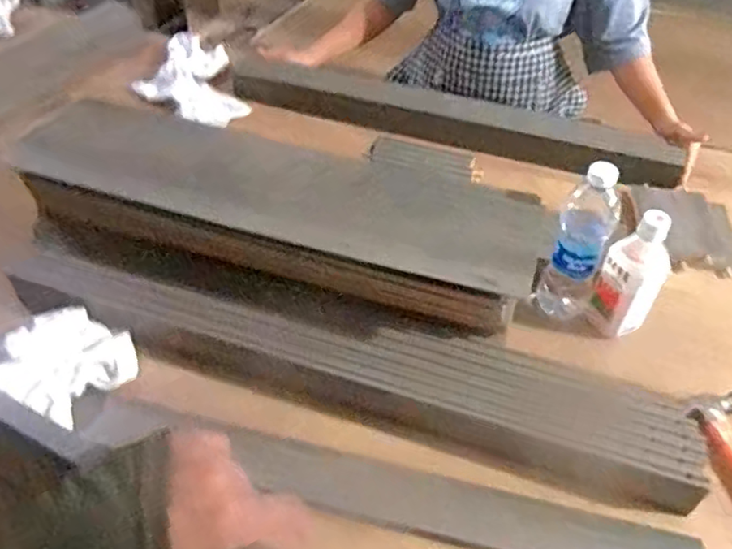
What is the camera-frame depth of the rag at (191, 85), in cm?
120.9
